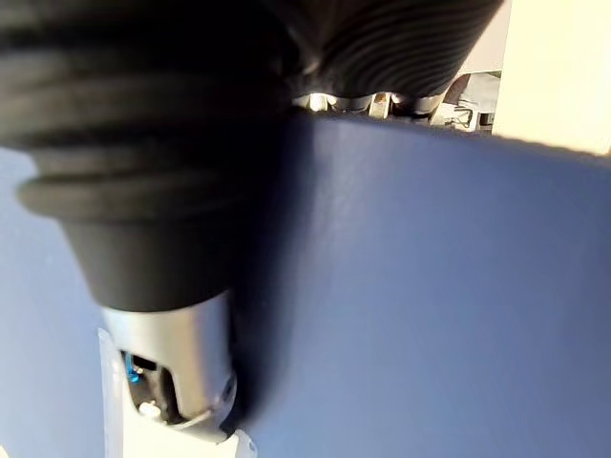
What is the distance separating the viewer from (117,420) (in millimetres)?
132

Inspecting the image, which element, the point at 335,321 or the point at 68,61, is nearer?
the point at 68,61

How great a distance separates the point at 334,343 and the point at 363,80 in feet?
0.234

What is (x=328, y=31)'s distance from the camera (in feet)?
0.199

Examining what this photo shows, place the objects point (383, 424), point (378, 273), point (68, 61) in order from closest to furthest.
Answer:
point (68, 61) < point (378, 273) < point (383, 424)

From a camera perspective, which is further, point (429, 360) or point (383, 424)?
point (383, 424)

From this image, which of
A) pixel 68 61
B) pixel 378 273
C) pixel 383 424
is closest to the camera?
pixel 68 61

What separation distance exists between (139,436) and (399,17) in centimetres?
19.4

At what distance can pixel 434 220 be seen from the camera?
0.055m

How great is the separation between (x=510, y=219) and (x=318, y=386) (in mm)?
68

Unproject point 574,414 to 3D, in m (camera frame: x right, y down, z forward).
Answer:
(0.053, 0.034, 0.053)

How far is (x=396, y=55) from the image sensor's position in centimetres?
7.3

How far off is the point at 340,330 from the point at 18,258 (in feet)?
0.464

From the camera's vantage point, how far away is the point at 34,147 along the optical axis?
0.048 m

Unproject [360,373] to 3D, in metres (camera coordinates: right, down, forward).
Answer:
(0.016, 0.035, 0.074)

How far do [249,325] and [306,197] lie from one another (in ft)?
0.126

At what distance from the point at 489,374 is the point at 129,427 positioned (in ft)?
0.459

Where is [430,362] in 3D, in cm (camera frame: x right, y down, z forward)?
(3.0, 2.7, 6.4)

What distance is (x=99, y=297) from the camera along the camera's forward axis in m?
0.064

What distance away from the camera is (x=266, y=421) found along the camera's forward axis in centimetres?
8.5

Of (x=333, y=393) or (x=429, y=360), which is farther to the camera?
(x=333, y=393)

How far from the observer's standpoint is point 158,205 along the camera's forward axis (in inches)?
2.06

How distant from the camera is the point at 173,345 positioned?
0.220ft
